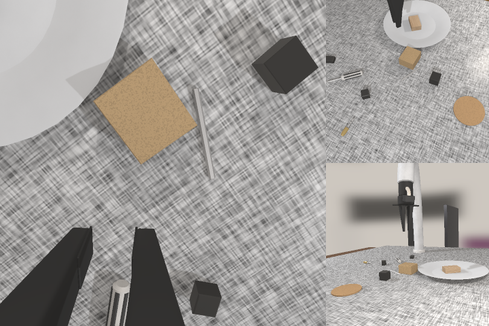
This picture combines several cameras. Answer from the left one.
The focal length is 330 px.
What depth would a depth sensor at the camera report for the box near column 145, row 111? 248 mm.
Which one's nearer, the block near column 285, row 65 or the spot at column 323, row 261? The block near column 285, row 65.
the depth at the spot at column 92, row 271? 324 mm.
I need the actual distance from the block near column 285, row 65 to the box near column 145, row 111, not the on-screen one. 112 mm.
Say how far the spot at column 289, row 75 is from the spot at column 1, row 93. 230 mm.
